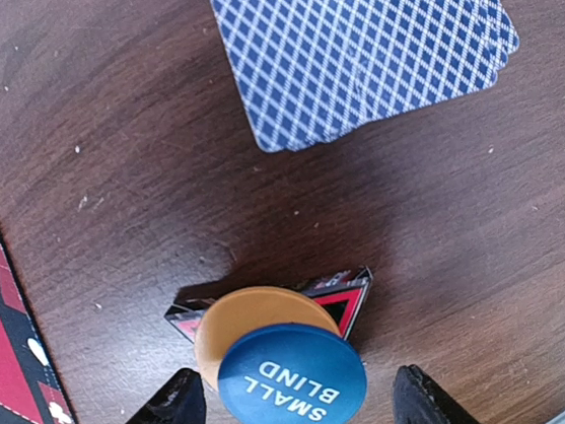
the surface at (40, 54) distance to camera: 9.9cm
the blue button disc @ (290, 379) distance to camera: 8.9cm
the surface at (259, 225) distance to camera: 10.8cm
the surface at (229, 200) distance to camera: 10.7cm
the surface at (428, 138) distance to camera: 9.9cm
